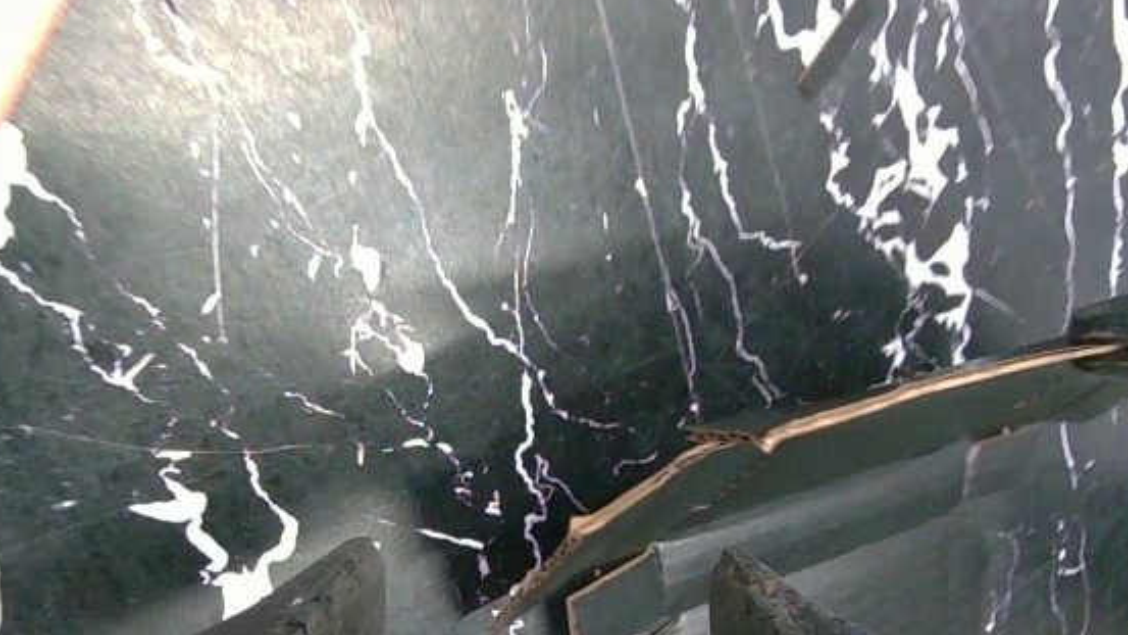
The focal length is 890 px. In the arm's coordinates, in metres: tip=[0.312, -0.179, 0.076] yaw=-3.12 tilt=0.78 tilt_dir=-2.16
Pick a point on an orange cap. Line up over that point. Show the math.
Orange cap: pixel (3, 33)
Going straight down, the gripper lands at: (414, 466)
Error right in the picture: about -0.069 m
Error up in the picture: about 0.084 m
Picture right, in the arm's axes = (cos(yaw), sin(yaw)) = (cos(-3.12), sin(-3.12)) = (-1.000, -0.022)
Picture up, in the arm's axes = (-sin(yaw), cos(yaw)) = (0.022, -1.000)
Move = error right * picture right + error up * picture up = -0.069 * (-1.000, -0.022) + 0.084 * (0.022, -1.000) = (0.071, -0.082) m
Target = tip + move = (0.312, -0.179) + (0.071, -0.082) = (0.383, -0.261) m
Length of the move = sqrt(0.071^2 + (-0.082)^2) = 0.108 m
Lined up before moving (within 0.02 m)? 0.108 >= 0.02, so no
